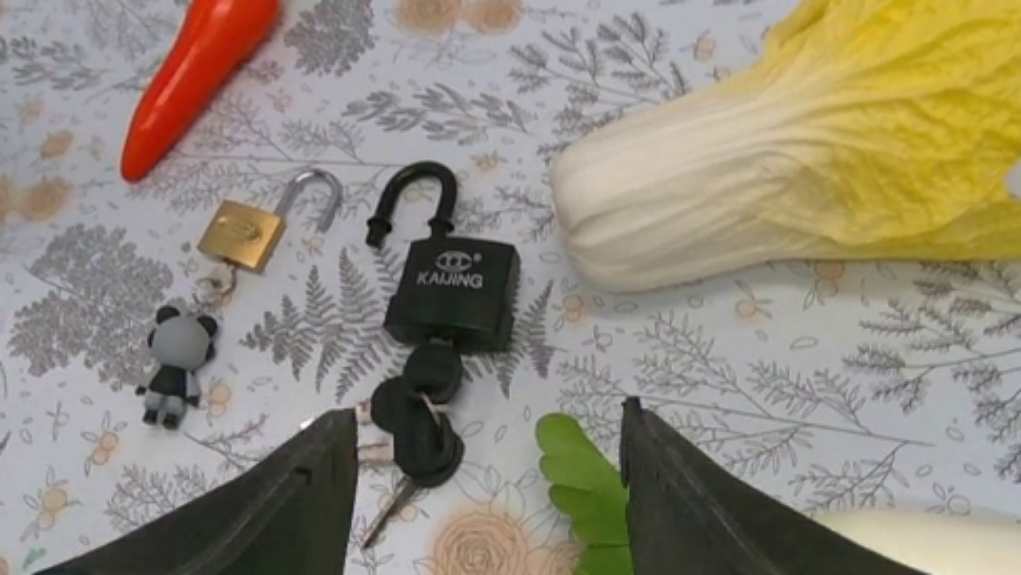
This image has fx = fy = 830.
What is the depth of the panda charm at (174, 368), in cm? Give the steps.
Real size: about 5.4 cm
Edge pixels: (161, 423), (188, 315)
Size in the image = sqrt((188 - 161)^2 + (423 - 315)^2) = 111 px
Depth = focal length * real size / size in the image = 830 * 5.4 / 111 = 40.4 cm
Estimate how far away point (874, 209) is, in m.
0.319
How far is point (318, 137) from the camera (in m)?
0.459
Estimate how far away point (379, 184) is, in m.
0.439
